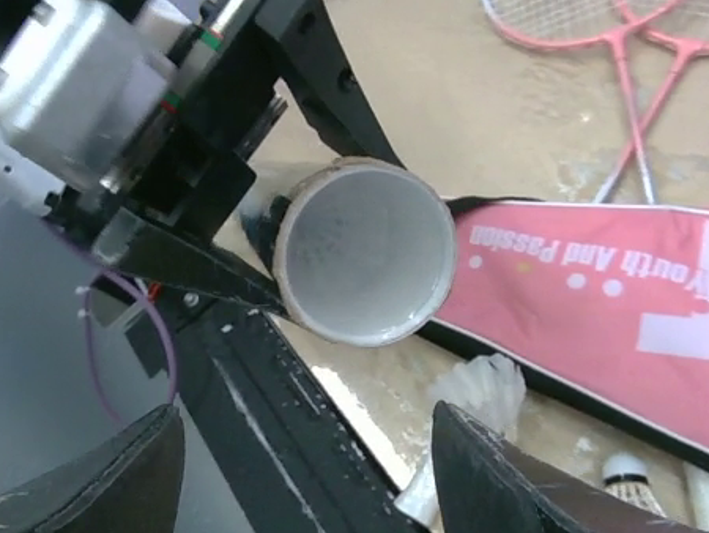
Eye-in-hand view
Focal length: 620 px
Question: Which side of the shuttlecock located at column 626, row 481 would you tap to send it away from the middle of the picture, right or left?
Answer: left

Question: If the gripper must avoid moving toward the shuttlecock located at column 626, row 481, should it shift left or right in the camera image?
Answer: left

